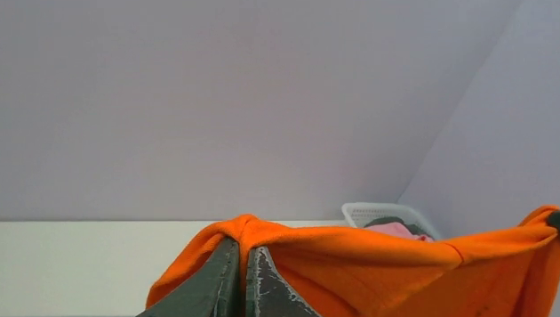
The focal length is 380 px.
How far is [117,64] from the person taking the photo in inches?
25.87

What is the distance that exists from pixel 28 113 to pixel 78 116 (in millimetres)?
79

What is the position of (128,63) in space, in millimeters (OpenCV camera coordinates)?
(-264, -164, 662)

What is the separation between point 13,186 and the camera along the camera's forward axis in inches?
27.93

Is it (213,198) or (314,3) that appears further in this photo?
(213,198)

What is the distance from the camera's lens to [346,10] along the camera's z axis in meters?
0.748

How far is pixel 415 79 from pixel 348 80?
0.594 feet

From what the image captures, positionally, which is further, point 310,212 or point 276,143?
point 310,212

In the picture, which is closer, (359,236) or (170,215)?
(359,236)

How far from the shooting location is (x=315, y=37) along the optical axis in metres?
0.760

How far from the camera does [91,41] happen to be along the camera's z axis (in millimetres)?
621

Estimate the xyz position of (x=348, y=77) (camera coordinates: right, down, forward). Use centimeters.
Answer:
(14.6, -17.4, 84.3)

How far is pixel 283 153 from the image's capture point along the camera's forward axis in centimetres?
90.2

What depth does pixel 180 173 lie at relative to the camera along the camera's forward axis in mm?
832

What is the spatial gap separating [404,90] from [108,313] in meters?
0.790

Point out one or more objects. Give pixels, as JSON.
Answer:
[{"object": "light pink t-shirt", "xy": [397, 230]}]

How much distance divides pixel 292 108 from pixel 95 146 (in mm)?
407

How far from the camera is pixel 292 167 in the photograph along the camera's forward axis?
937 mm
